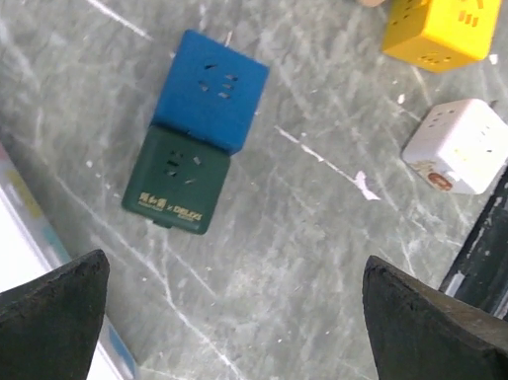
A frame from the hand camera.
(1) In a left-to-right scan of the image, is the yellow socket cube at (444, 11) met after or before the midpoint?
Solution: after
(2) If a scanner bar swept this photo starting at its right side, which would it pass over later, the dark green plastic cube socket or the yellow socket cube at (444, 11)?
Solution: the dark green plastic cube socket
(3) If the dark green plastic cube socket and the white plug were packed in a box in reverse order from how the photo shows them, which side would the dark green plastic cube socket be on, right or left?
Solution: right
(4) In OpenGL-style texture coordinates with v = 0 at the bottom of the image, which has the greater v, the dark green plastic cube socket or the yellow socket cube at (444, 11)?
Solution: the yellow socket cube
(5) From the camera's view, to sweep the white plug away from the gripper, do you sweep to the right?
Solution: yes
(6) If the gripper ignored the item closer to the image's bottom edge, which of the white plug or the yellow socket cube at (444, 11) would it pick?
Solution: the yellow socket cube
